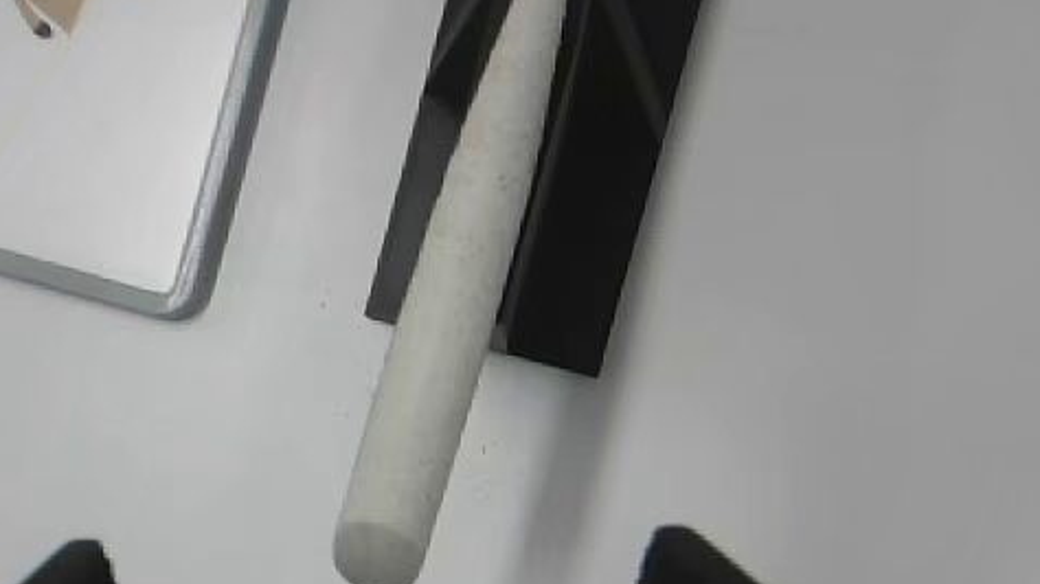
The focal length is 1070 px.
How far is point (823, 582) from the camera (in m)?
0.34
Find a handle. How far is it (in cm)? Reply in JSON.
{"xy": [424, 394], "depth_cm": 21.2}
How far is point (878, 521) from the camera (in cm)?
34.1
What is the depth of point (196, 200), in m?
0.36
